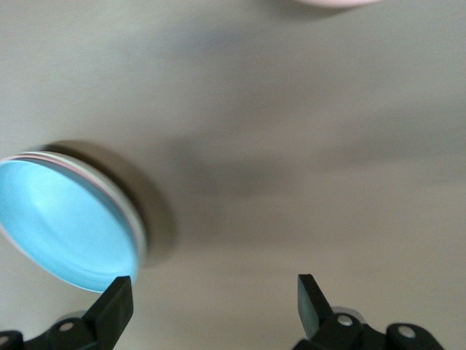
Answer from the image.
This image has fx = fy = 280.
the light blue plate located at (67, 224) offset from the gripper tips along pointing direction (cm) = 18
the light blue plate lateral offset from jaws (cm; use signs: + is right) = -20
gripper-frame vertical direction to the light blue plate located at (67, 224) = down
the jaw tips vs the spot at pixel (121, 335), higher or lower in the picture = higher
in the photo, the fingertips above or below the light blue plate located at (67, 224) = below
